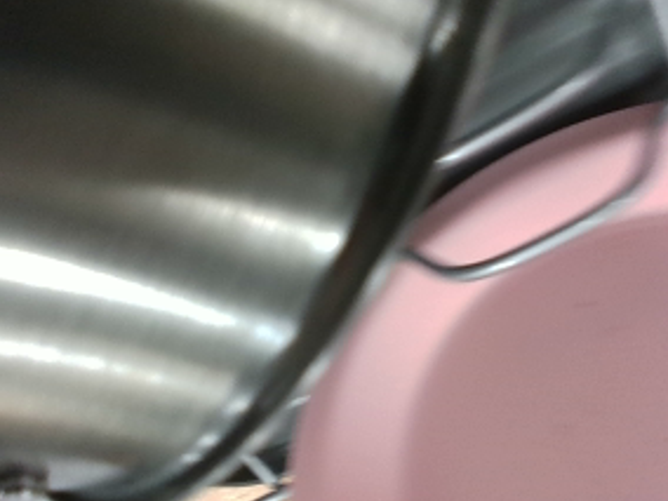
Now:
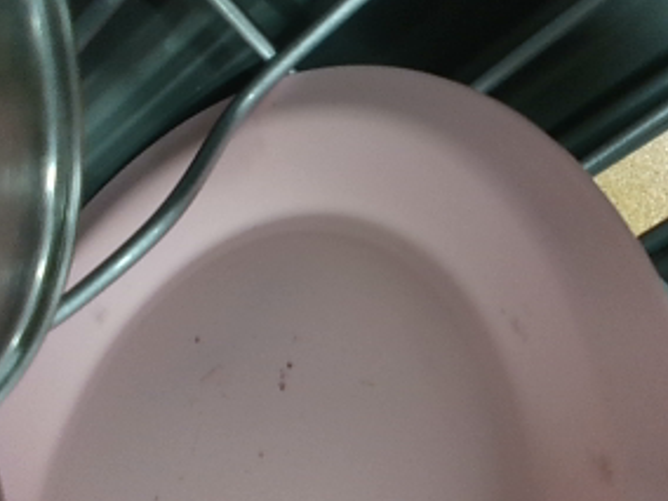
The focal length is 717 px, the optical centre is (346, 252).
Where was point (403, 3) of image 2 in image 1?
out of view
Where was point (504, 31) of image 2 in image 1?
out of view
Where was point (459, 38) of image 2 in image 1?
out of view
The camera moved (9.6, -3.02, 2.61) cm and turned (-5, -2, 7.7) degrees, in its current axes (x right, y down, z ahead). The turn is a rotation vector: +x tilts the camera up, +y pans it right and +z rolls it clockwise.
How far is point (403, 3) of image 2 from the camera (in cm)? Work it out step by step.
Match in image 1: out of view, so can't triangulate
Depth: about 15.1 cm
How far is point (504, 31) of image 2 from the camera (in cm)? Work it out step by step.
Match in image 1: out of view, so can't triangulate
Depth: about 15.5 cm
